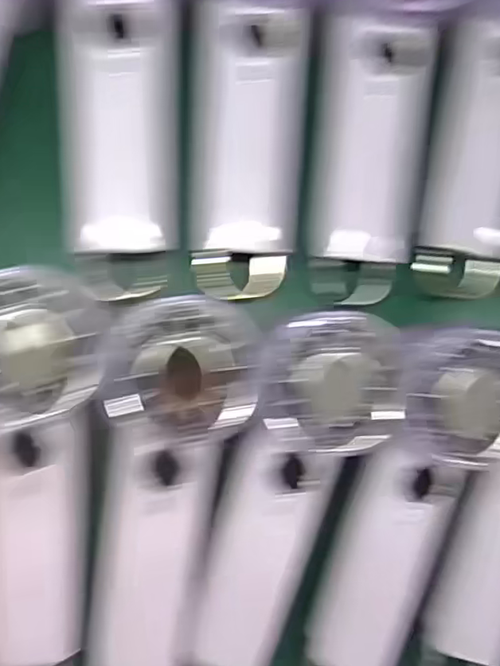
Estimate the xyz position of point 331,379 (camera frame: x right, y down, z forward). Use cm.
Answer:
(3.4, 2.0, 24.2)

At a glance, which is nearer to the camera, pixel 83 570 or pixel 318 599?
pixel 83 570

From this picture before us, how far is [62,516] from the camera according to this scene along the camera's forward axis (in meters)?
0.247

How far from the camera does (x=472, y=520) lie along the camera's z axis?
0.290 m

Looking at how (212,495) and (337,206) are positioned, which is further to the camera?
(337,206)

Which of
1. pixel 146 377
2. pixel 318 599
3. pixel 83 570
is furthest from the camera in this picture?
pixel 318 599

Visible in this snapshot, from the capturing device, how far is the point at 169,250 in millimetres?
284

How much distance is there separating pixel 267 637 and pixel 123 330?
0.163 m

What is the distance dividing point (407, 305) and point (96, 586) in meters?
0.210

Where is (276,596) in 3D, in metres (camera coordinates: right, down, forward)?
(0.012, 0.125, 0.265)

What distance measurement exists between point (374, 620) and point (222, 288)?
0.595 feet

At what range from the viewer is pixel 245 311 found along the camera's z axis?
29.4cm

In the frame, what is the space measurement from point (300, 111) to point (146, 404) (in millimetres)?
163

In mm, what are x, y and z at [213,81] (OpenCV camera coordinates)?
(-18, -119, 278)

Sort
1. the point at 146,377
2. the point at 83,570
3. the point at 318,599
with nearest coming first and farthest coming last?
the point at 146,377
the point at 83,570
the point at 318,599

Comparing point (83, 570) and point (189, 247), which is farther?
point (189, 247)

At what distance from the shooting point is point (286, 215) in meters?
0.293

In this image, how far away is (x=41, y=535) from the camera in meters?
0.246

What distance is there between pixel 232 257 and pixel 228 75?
3.33 inches

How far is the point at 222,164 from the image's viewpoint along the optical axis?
11.24 inches

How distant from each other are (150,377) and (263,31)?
17.0 cm

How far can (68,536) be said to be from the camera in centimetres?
25.0

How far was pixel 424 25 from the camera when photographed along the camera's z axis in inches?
11.26
